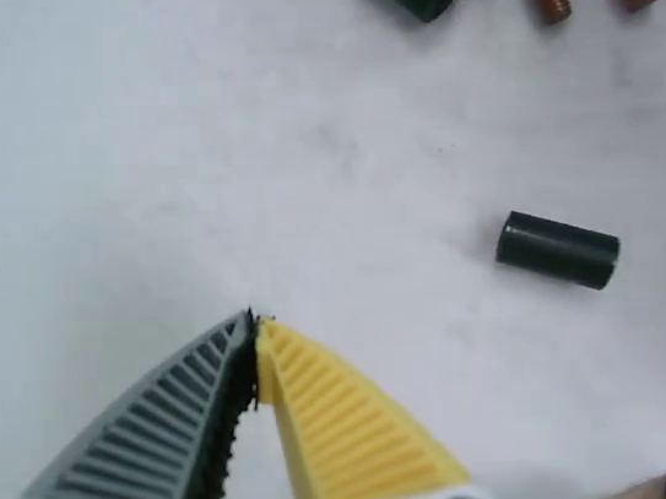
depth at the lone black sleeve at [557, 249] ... 17.3 cm
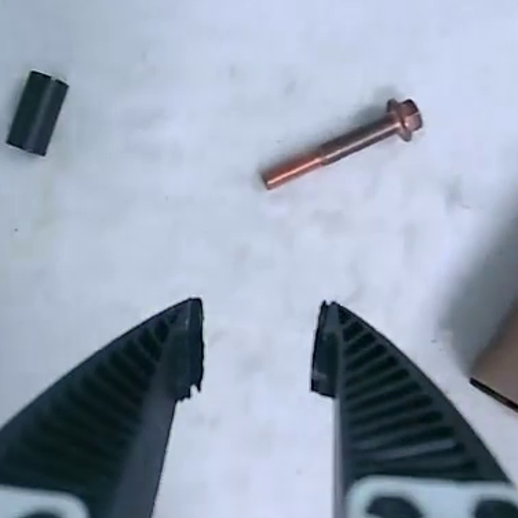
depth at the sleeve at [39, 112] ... 26.3 cm
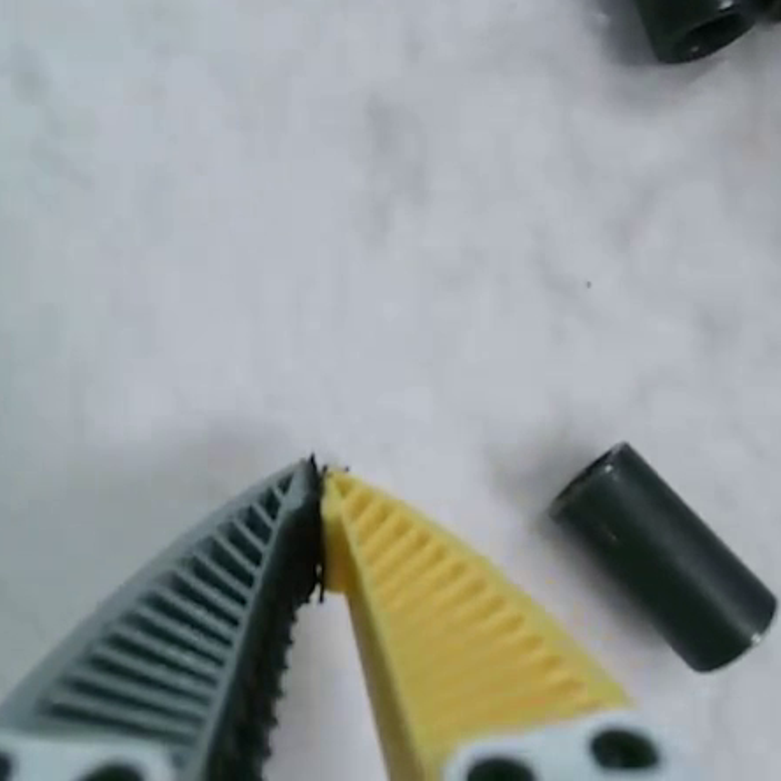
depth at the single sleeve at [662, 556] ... 12.3 cm
